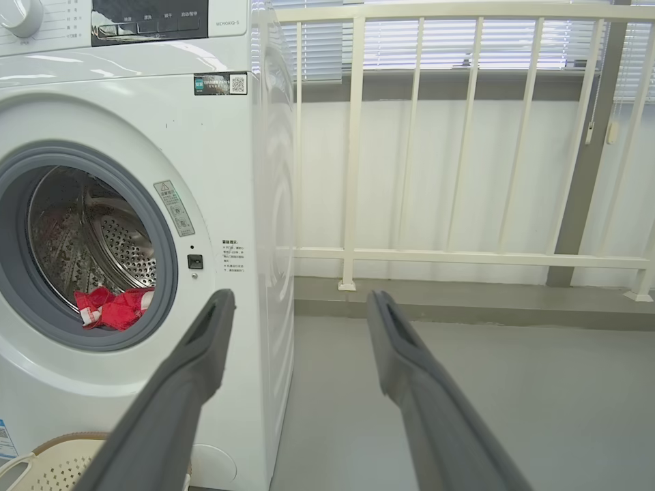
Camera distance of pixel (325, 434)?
In camera coordinates, pixel (325, 434) has a depth of 0.76 m.

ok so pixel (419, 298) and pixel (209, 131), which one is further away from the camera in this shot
Of pixel (419, 298) and pixel (209, 131), the one with the larger depth is pixel (419, 298).

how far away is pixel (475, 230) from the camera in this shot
Along the camera's viewing axis, pixel (475, 230) is 1.49 m out.

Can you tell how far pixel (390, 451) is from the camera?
The image puts pixel (390, 451) at a depth of 0.72 m.

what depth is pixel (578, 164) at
As far as I can tell, pixel (578, 164) is 1.44 m from the camera.

